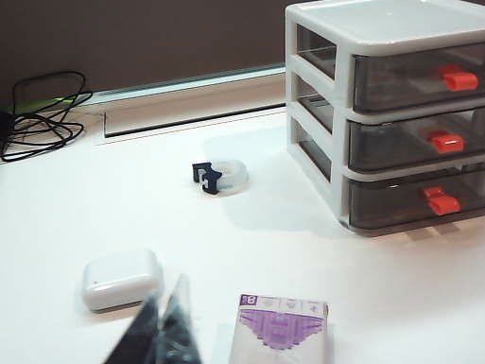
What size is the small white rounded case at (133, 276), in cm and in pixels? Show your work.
Actual span ≈ 5.6 cm
Edges: (82, 288), (162, 270)
Apparent span = √((162 − 82)² + (288 − 270)²) = 82 px
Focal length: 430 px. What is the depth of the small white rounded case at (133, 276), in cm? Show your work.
Distance = focal length × actual span / apparent span = 430 × 5.6 / 82 = 29.4 cm
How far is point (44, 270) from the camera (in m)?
0.349
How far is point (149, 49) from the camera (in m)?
0.643
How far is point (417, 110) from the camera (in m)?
0.313
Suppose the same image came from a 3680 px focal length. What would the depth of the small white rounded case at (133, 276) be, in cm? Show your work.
Distance = focal length × actual span / apparent span = 3680 × 5.6 / 82 = 251.3 cm
